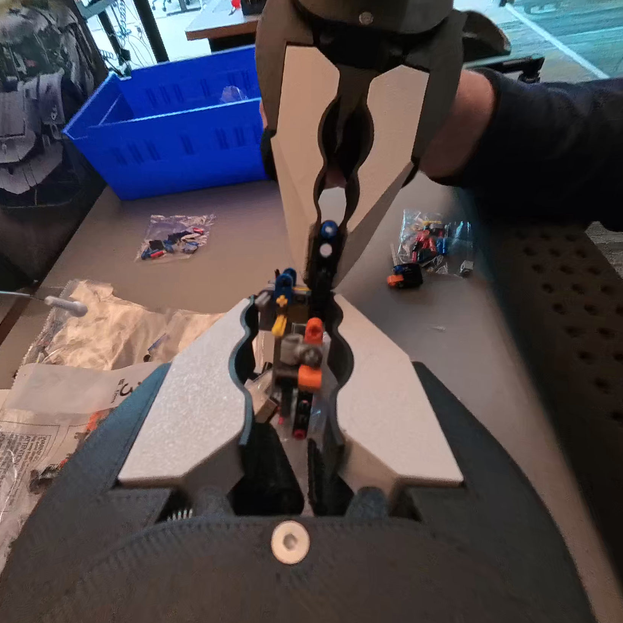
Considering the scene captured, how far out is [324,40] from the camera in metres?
0.142

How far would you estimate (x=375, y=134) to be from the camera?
0.456 feet

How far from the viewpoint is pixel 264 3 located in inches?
50.66

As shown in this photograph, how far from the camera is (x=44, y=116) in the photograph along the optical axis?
38.7cm

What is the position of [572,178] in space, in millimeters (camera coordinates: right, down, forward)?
(201, -101, 259)

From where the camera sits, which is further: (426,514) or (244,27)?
(244,27)

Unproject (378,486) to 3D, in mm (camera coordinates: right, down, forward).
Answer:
(14, 37, 63)

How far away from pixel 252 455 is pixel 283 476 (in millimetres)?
58

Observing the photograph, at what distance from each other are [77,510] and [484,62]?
58.9 cm

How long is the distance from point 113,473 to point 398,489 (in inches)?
2.31

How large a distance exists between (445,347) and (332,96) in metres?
0.206

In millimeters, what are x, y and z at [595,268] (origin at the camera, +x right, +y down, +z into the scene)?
(244, -35, 285)

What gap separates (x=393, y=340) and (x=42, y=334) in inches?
12.92

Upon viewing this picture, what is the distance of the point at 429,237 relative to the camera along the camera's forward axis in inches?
13.57

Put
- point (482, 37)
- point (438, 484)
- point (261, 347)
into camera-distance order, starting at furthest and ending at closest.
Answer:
point (482, 37) > point (261, 347) > point (438, 484)

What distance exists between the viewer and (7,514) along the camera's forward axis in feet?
0.617

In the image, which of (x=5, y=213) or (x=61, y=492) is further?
(x=5, y=213)

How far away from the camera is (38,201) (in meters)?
0.370

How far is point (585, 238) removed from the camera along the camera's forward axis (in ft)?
0.915

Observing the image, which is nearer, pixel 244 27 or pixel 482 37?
pixel 482 37

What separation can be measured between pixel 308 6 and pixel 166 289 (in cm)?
27.5

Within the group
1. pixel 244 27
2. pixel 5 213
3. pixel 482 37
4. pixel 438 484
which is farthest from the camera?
pixel 244 27

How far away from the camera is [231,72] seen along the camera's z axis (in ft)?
1.668
